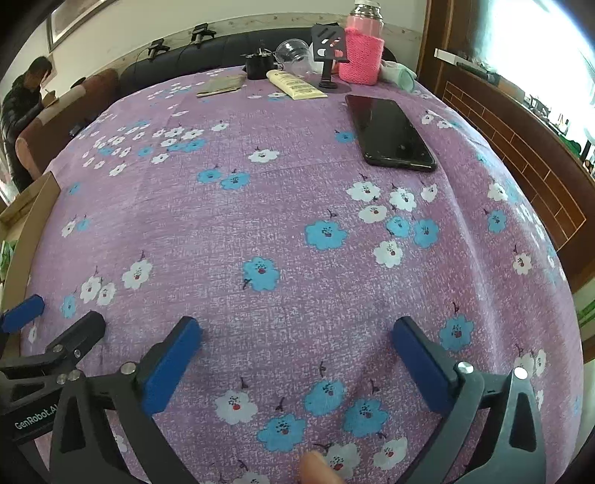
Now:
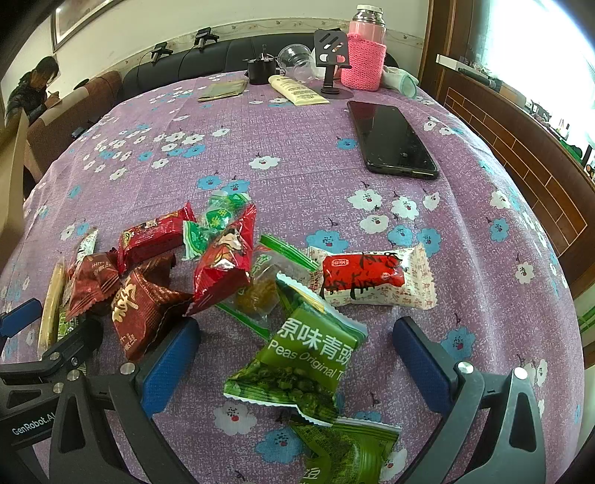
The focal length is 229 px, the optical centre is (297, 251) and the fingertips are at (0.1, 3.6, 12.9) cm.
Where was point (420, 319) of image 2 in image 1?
[418, 308]
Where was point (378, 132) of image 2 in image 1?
[376, 125]
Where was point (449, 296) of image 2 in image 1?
[447, 285]
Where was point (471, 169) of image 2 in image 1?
[469, 162]
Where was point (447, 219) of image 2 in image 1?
[444, 210]
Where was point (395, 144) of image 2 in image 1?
[392, 137]
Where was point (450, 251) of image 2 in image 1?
[448, 241]
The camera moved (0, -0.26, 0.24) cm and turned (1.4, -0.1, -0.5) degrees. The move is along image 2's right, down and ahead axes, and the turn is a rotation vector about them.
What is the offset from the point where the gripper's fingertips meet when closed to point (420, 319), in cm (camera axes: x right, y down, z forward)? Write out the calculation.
Match in image 1: (418, 308)
Lens distortion: too large to triangulate
Depth by eye ≈ 11.1 cm
Right of the camera ≈ 6.9 cm
Down from the camera ≈ 3.8 cm
From the fingertips = (right, down, depth) − fingertips = (6.9, 3.8, 11.1) − (0.1, 3.6, 12.9) = (6.8, 0.2, -1.8) cm
Between the fingers? no
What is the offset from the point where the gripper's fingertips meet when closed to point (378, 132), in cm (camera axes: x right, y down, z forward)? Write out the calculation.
Match in image 1: (376, 125)
Lens distortion: too large to triangulate
Depth by eye ≈ 21.2 cm
Right of the camera ≈ 8.8 cm
Down from the camera ≈ -12.8 cm
From the fingertips = (right, down, depth) − fingertips = (8.8, -12.8, 21.2) − (0.1, 3.6, 12.9) = (8.7, -16.4, 8.3) cm
Between the fingers? no
